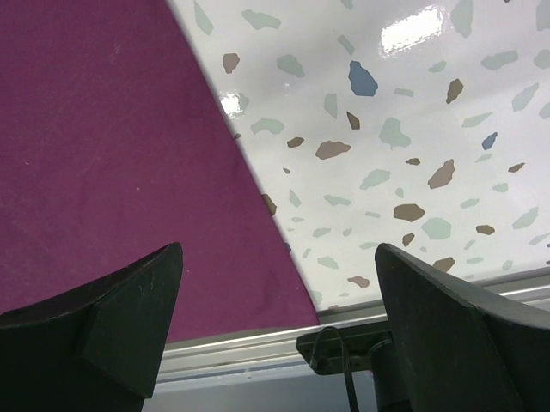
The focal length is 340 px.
Q: The spot at <498, 390> is how far from the camera? Measure in m. Digits only.
A: 0.068
Q: is the spot at <156, 197> behind the aluminium rail seen at <258, 348> depth-wise
Yes or no?
A: no
Q: Tell me the distance between the spot at <156, 197> and the spot at <363, 44>. Measure in m. Digits only.
A: 0.166
Q: Check whether the distance from the camera to the spot at <259, 243> exceeds 0.47 metres. Yes or no?
A: no
Q: What's the range from the camera to the spot at <275, 94>? Measure in m. Digits only.
A: 0.189
